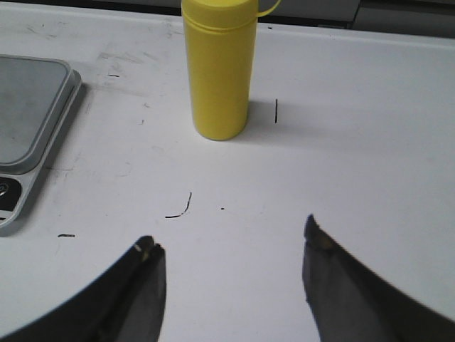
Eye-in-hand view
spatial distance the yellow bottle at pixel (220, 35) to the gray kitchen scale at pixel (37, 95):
22.1 centimeters.
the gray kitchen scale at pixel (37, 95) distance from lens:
37.4 centimeters.
